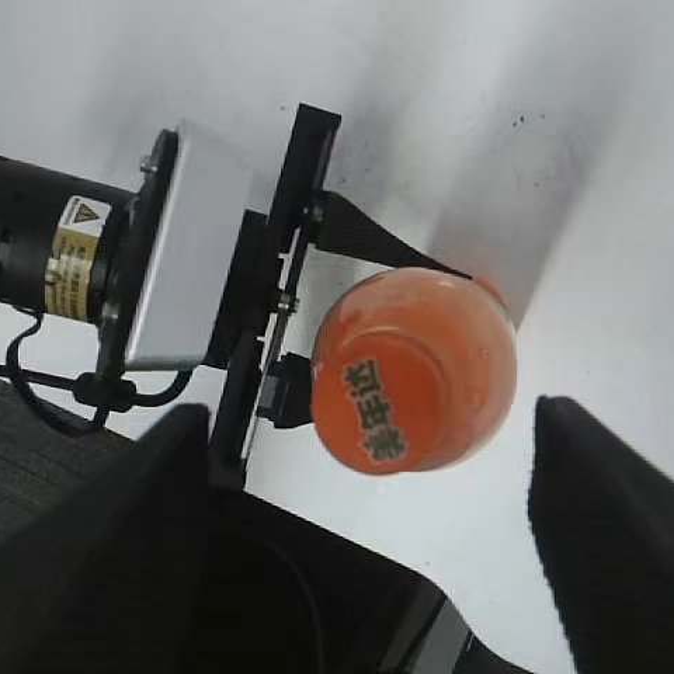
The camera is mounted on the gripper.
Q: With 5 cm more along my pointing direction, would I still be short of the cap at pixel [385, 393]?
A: no
